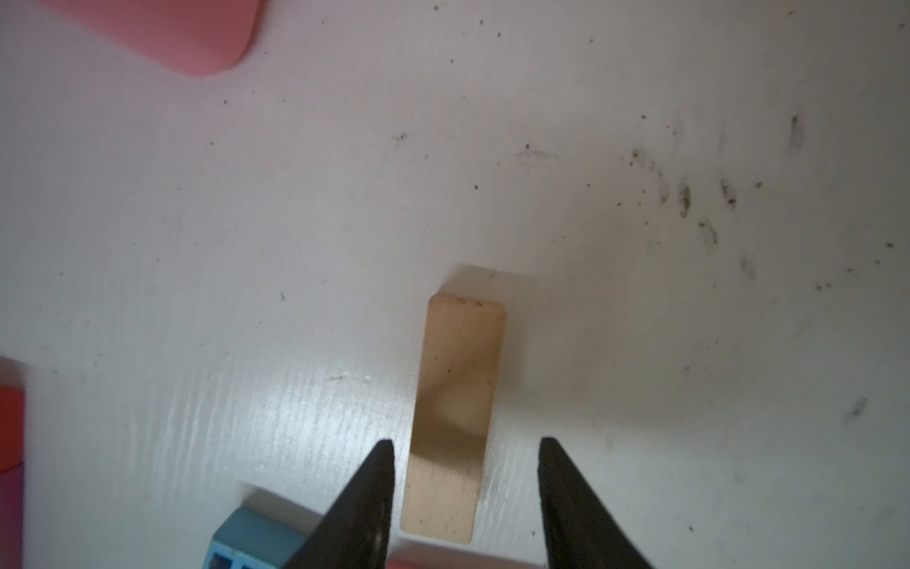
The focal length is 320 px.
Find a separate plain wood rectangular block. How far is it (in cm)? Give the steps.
Pixel: (466, 325)
Opposite edges: (432, 537), (468, 299)
Span in the image = sqrt((468 - 432)^2 + (537 - 299)^2) = 241 px
Actual span: about 7.8 cm
Distance from the camera = focal length * actual span / span in the image = 320 * 7.8 / 241 = 10.4 cm
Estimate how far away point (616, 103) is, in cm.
11.3
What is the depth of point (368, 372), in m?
0.123
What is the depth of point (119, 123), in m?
0.114
